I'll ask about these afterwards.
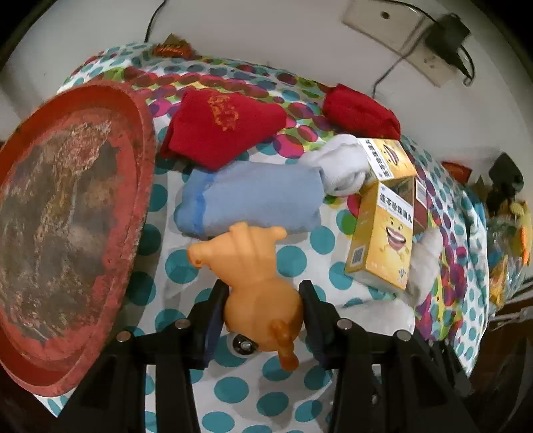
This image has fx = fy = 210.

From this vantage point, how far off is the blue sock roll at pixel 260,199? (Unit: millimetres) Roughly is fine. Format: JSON {"answer_mm": 121}
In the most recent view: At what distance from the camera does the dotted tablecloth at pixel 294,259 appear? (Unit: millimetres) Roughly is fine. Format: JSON {"answer_mm": 150}
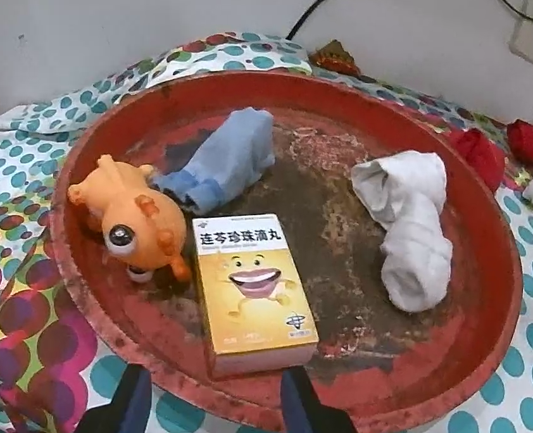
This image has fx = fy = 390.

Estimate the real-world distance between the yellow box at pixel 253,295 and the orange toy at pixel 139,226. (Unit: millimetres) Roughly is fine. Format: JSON {"answer_mm": 66}
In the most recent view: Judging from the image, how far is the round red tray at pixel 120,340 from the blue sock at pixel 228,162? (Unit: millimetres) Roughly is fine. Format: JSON {"answer_mm": 131}
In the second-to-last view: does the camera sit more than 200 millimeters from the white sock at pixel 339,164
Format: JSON {"answer": false}
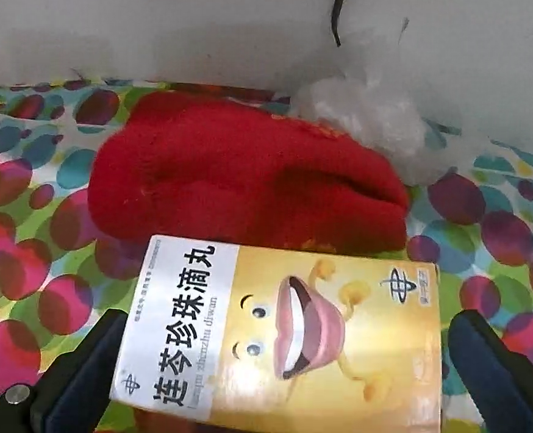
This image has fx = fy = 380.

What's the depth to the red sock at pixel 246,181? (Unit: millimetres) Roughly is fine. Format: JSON {"answer_mm": 92}
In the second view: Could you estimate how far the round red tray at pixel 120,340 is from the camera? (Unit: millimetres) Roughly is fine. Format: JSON {"answer_mm": 150}
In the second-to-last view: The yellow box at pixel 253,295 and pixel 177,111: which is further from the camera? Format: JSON {"answer": "pixel 177,111"}
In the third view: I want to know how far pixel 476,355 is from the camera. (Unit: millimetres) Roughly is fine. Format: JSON {"answer_mm": 84}
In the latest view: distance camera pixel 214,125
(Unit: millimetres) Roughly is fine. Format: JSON {"answer_mm": 102}
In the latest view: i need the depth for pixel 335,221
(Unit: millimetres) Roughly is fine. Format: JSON {"answer_mm": 100}
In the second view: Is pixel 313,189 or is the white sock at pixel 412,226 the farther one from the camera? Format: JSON {"answer": "pixel 313,189"}
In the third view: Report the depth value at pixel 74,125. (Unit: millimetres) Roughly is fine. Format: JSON {"answer_mm": 181}
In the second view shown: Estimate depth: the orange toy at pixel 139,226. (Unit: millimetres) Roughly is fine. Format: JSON {"answer_mm": 185}
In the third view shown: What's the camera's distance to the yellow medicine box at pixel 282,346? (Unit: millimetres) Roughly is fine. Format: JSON {"answer_mm": 88}
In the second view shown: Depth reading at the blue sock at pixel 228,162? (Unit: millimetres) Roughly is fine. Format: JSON {"answer_mm": 242}
